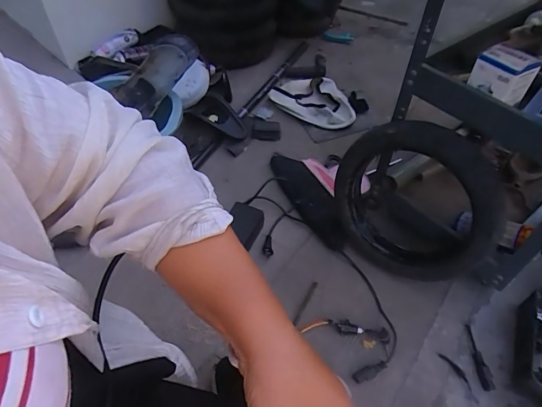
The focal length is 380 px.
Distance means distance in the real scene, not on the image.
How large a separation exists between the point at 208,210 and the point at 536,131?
581mm

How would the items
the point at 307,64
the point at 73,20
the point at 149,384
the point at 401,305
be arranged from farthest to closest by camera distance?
the point at 307,64
the point at 73,20
the point at 401,305
the point at 149,384

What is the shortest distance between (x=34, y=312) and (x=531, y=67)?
0.73m

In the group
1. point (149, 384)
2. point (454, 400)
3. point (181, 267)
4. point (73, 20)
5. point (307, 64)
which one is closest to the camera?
point (181, 267)

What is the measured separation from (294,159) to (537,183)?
64.2 centimetres

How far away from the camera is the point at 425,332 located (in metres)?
0.80

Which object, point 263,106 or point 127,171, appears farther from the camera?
point 263,106

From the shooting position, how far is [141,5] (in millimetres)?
1283

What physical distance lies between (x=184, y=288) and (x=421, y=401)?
62.7 centimetres

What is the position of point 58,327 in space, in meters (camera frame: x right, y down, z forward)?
(-0.126, 0.074, 0.229)

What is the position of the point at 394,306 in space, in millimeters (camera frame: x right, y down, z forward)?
(274, 228, 841)

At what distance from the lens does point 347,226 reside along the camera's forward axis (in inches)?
35.58

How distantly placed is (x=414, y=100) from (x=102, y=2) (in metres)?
1.01

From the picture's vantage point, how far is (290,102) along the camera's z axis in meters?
1.30

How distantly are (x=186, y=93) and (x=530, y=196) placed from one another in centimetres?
104.8

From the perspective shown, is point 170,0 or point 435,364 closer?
point 435,364

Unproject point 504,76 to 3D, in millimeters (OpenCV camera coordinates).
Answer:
(376, -204, 608)

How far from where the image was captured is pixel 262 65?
4.733ft

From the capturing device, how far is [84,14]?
1.19 meters

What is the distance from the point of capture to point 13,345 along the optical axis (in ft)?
0.64

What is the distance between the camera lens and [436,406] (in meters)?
0.71

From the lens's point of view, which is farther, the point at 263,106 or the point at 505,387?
the point at 263,106

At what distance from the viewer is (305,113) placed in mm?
1279
